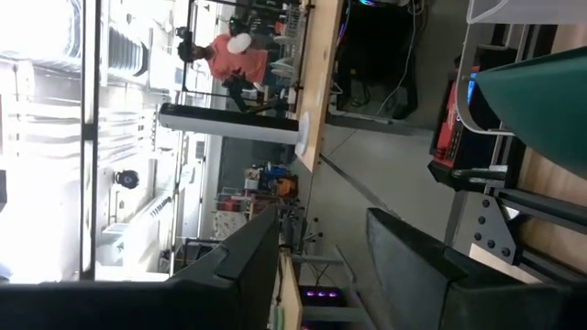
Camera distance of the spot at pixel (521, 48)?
1.1 ft, roughly.

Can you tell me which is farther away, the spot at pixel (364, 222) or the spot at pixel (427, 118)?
Farther: the spot at pixel (364, 222)

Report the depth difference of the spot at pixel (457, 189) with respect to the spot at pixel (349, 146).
-7.4 ft, approximately.

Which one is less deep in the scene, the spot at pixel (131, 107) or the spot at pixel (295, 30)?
The closer one is the spot at pixel (295, 30).

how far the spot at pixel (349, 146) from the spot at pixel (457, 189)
Roughly 7.5 ft in a straight line.

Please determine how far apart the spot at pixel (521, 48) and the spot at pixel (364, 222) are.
About 8.5 ft.

